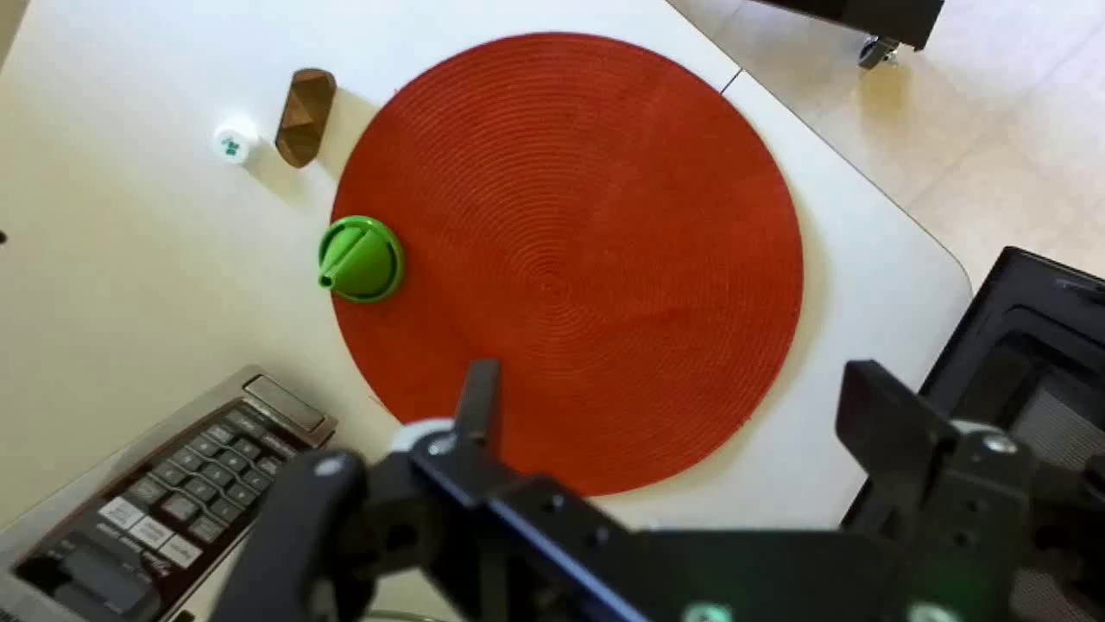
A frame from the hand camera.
length estimate for the wooden faceted block	0.071 m.
the green cone measured width	0.062 m.
range to the wooden faceted block	0.457 m.
